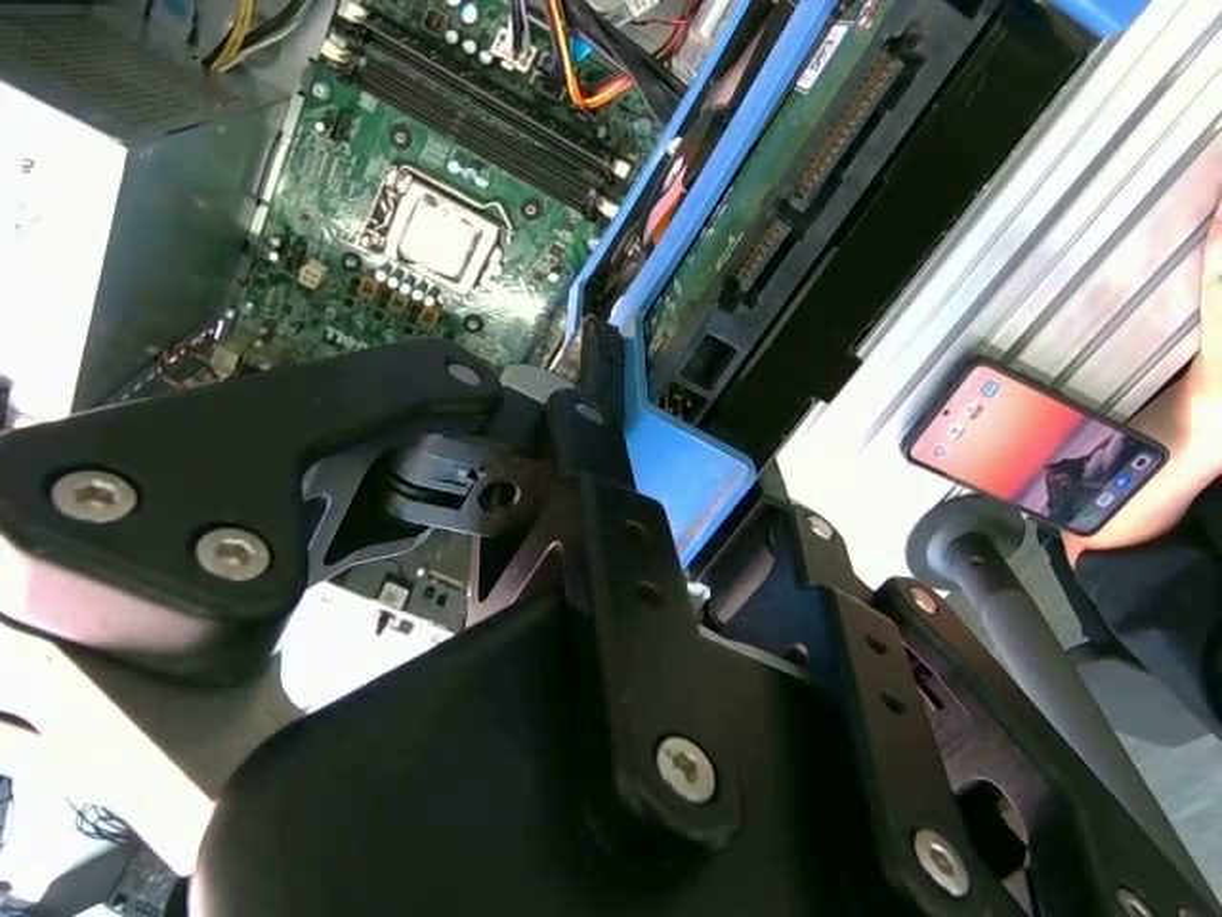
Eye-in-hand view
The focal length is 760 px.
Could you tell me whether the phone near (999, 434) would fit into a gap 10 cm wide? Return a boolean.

true

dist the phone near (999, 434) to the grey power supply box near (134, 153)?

47.4 cm

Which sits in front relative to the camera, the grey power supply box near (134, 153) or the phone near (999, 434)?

the grey power supply box

